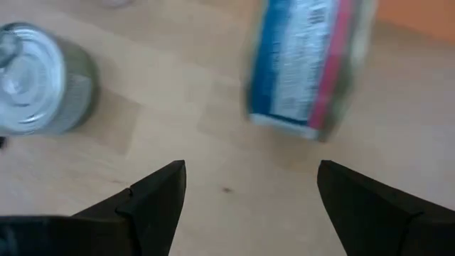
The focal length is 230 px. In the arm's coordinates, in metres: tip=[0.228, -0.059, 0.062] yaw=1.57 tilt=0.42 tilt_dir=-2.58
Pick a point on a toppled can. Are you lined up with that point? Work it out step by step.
Toppled can: pixel (313, 36)
Going straight down, the gripper lands at: (263, 153)
Offset right in the image ≈ 0.028 m
Offset up in the image ≈ 0.059 m
Image right, in the arm's axes = (cos(yaw), sin(yaw)) = (cos(1.57), sin(1.57)) = (0.001, 1.000)
Image up, in the arm's axes = (-sin(yaw), cos(yaw)) = (-1.000, 0.001)
Move = offset right × image right + offset up × image up = 0.028 × (0.001, 1.000) + 0.059 × (-1.000, 0.001) = (-0.059, 0.028) m
Goal = tip + move = (0.228, -0.059) + (-0.059, 0.028) = (0.169, -0.031) m
Length of the move = √((-0.059)² + 0.028²) = 0.065 m
Lined up (within 0.02 m)? 0.065 ≥ 0.02, so no
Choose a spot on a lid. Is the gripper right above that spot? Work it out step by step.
Lid: pixel (32, 66)
Going straight down, the gripper lands at: (263, 153)
Offset right in the image ≈ -0.168 m
Offset up in the image ≈ 0.066 m
Image right, in the arm's axes = (cos(yaw), sin(yaw)) = (cos(1.57), sin(1.57)) = (0.001, 1.000)
Image up, in the arm's axes = (-sin(yaw), cos(yaw)) = (-1.000, 0.001)
Move = offset right × image right + offset up × image up = -0.168 × (0.001, 1.000) + 0.066 × (-1.000, 0.001) = (-0.066, -0.168) m
Goal = tip + move = (0.228, -0.059) + (-0.066, -0.168) = (0.162, -0.227) m
Length of the move = √((-0.066)² + (-0.168)²) = 0.180 m
Lined up (within 0.02 m)? 0.180 ≥ 0.02, so no
